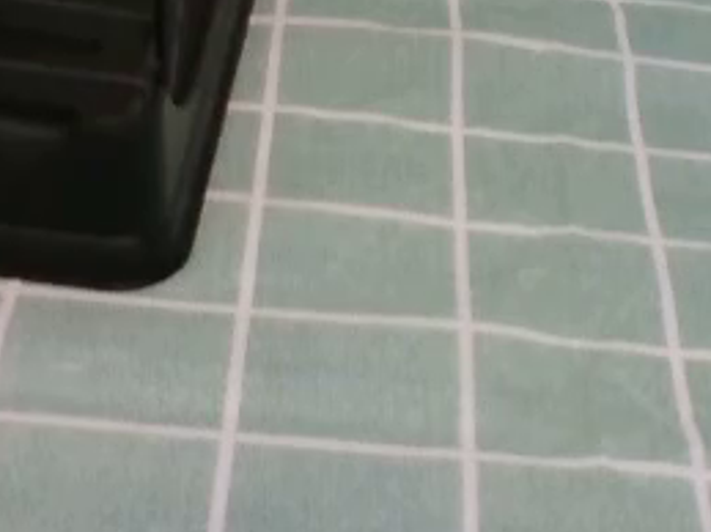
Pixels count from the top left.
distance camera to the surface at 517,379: 13.5 inches
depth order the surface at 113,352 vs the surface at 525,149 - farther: the surface at 525,149
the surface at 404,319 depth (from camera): 13.8 inches
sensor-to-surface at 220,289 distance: 13.8 inches
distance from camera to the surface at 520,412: 13.2 inches
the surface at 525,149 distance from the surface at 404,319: 2.8 inches
